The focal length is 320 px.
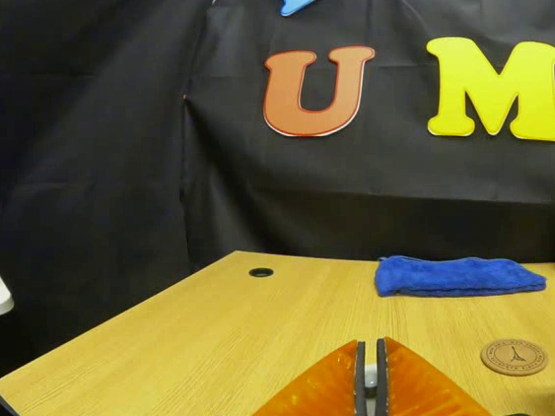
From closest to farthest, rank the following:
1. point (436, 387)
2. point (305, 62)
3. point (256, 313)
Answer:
point (436, 387)
point (256, 313)
point (305, 62)

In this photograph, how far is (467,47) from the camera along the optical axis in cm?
58.5

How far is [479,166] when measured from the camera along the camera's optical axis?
23.31 inches

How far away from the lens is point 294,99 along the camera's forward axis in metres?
0.820

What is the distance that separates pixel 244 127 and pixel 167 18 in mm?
548

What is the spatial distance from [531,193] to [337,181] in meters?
0.467

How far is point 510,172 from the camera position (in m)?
0.556

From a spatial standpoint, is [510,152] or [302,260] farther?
[302,260]

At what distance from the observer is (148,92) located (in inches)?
33.11

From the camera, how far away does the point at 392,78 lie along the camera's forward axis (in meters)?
0.694

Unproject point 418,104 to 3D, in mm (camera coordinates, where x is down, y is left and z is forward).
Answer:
(-289, -321, 661)

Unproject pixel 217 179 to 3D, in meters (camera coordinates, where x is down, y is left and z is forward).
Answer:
(-0.094, 0.185, 0.941)

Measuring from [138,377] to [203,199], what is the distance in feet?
2.301

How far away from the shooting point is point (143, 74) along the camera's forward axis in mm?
817

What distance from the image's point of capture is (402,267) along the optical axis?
1.946 feet

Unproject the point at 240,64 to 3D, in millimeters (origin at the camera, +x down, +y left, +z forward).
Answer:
(-497, 146, 893)

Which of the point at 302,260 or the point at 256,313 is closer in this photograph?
the point at 256,313

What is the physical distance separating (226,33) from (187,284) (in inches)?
34.58

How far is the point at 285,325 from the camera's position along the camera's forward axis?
43.9 centimetres

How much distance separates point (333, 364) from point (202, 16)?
1.217 metres

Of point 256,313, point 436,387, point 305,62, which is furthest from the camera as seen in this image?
point 305,62

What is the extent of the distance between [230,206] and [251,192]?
0.100m

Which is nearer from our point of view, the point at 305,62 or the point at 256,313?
the point at 256,313
